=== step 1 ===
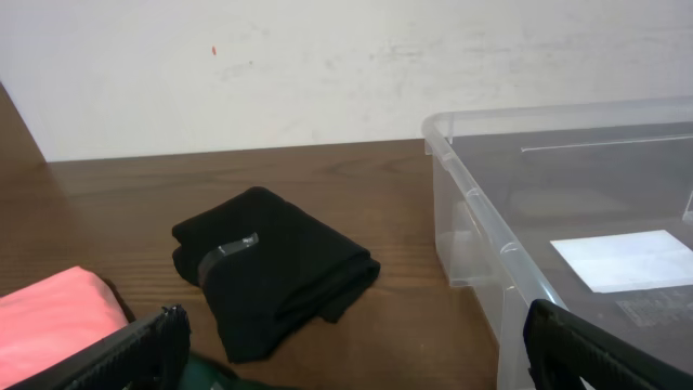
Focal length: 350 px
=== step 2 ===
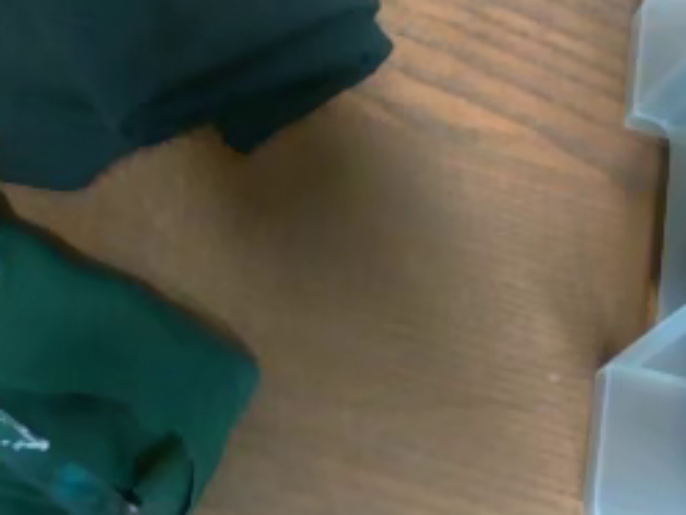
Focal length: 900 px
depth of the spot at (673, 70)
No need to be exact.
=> Around 36 cm
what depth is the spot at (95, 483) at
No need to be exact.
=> Around 24 cm
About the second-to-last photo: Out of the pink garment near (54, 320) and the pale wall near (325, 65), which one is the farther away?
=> The pale wall
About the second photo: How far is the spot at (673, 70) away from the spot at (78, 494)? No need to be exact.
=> Around 27 cm
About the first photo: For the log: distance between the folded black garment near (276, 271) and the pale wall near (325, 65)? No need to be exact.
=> Around 37 cm
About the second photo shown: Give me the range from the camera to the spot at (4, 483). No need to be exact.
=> Around 23 cm
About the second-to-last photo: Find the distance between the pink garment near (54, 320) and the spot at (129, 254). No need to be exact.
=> Around 12 cm
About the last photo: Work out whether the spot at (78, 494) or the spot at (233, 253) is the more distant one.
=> The spot at (233, 253)
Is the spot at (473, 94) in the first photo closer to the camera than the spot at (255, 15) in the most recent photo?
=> No
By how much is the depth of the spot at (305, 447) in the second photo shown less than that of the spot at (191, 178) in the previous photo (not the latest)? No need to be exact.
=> 24 cm
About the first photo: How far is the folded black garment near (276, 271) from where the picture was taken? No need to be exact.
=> Around 28 cm
